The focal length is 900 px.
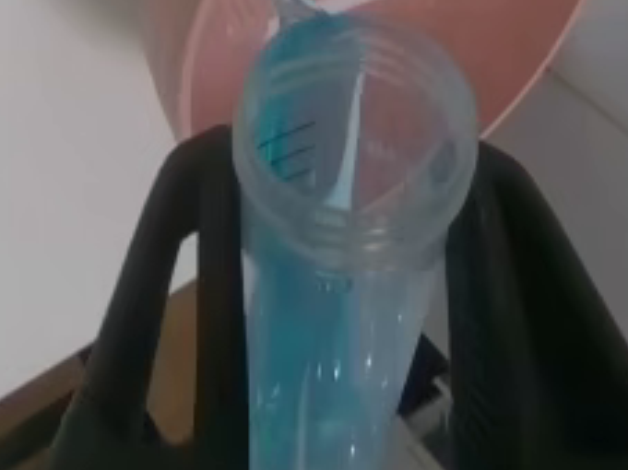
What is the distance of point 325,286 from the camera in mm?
116

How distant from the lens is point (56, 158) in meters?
0.308

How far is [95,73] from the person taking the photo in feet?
0.958

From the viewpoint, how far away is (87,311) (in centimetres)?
37.4

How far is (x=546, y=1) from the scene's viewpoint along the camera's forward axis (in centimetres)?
29.9

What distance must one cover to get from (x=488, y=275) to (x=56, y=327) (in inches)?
11.81

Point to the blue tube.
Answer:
(330, 294)

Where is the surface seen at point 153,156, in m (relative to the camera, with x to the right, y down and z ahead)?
(-0.061, -0.030, 0.336)

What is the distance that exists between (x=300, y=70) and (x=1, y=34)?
17.4 centimetres

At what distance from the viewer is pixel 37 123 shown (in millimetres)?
291

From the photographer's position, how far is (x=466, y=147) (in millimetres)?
111

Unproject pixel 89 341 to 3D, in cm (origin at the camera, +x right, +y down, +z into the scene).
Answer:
(-9.8, 4.6, 38.8)

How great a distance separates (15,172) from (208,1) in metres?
0.131

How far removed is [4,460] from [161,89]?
33.49 inches

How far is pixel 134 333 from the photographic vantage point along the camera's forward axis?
9.1 centimetres
